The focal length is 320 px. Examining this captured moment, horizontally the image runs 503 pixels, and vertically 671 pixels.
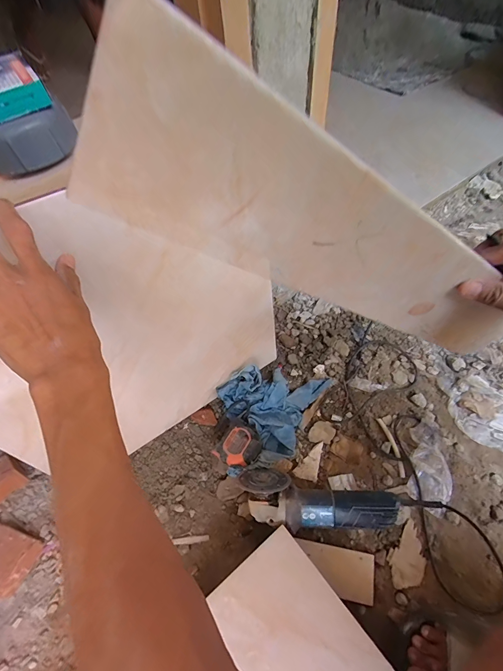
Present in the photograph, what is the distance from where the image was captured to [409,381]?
75.5 centimetres

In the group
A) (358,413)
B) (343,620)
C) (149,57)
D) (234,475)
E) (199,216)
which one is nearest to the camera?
(149,57)

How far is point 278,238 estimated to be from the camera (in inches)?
9.19

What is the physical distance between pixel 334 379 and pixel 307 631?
0.464 meters

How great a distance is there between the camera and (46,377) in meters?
0.269

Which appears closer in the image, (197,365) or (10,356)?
(10,356)

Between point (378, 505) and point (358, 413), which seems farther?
point (358, 413)

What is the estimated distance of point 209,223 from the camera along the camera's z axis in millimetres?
222

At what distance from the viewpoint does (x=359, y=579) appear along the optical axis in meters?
0.546

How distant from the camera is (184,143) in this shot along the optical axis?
7.03 inches

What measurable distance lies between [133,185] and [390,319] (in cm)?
27.0

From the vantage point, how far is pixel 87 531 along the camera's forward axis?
0.617 ft

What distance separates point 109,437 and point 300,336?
66.5 centimetres

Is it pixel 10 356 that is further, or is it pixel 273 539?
pixel 273 539

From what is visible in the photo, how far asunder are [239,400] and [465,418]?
1.643ft

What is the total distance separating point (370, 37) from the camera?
2.038m

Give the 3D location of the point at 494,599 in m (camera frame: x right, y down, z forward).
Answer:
(0.405, 0.440, 0.508)

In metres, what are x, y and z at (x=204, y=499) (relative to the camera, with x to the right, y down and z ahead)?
(-0.093, 0.329, 0.637)

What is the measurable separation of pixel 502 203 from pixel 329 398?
3.561ft

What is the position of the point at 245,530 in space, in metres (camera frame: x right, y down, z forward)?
(-0.010, 0.375, 0.606)

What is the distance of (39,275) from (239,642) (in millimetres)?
551

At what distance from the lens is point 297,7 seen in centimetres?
45.3

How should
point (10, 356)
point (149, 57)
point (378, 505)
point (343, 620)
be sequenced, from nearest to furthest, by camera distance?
point (149, 57), point (10, 356), point (343, 620), point (378, 505)
